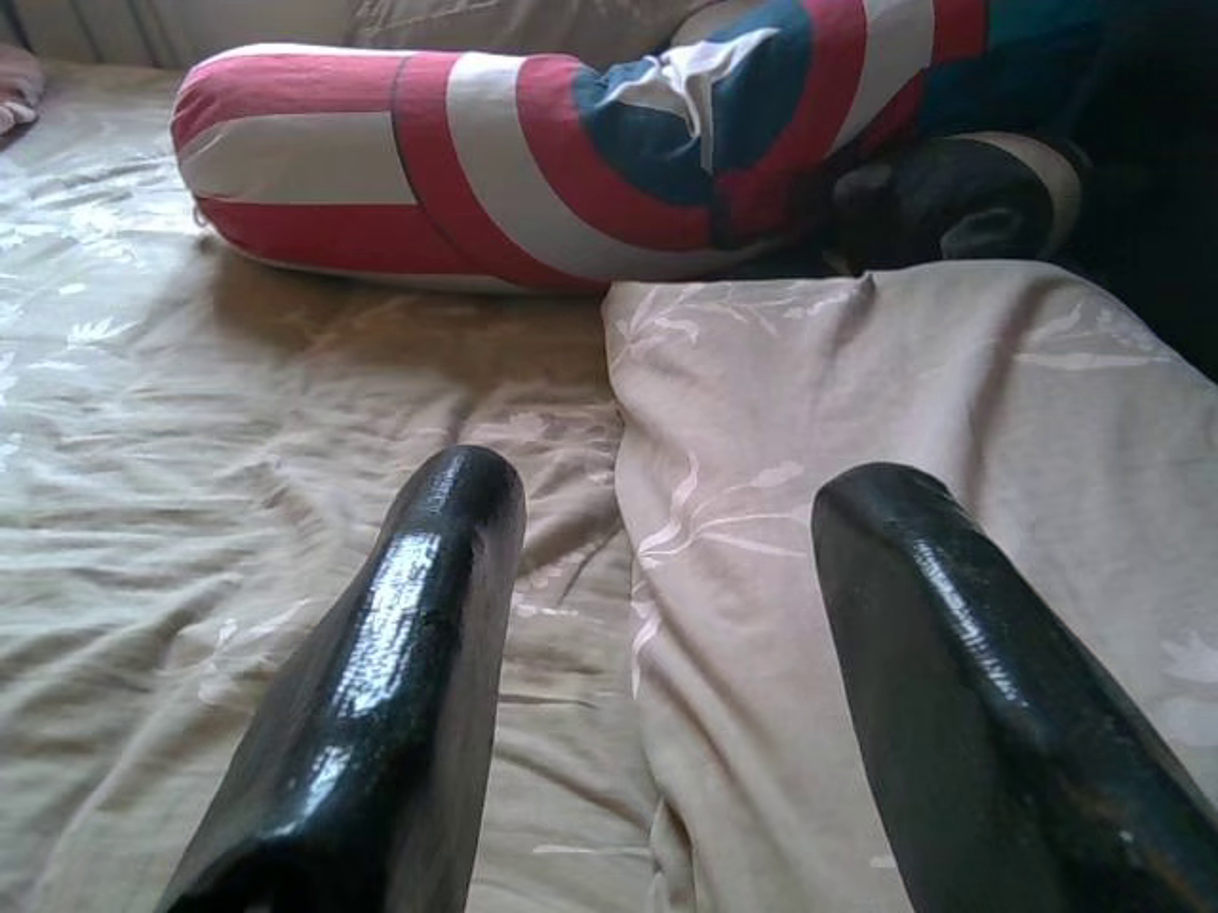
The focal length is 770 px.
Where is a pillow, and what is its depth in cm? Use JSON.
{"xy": [421, 166], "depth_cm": 63.3}
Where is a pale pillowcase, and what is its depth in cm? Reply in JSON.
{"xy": [606, 33], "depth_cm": 110.2}
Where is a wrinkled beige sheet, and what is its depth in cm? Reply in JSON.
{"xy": [1003, 379], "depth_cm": 45.9}
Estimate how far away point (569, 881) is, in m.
0.34
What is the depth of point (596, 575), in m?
0.48
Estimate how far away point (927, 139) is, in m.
0.65
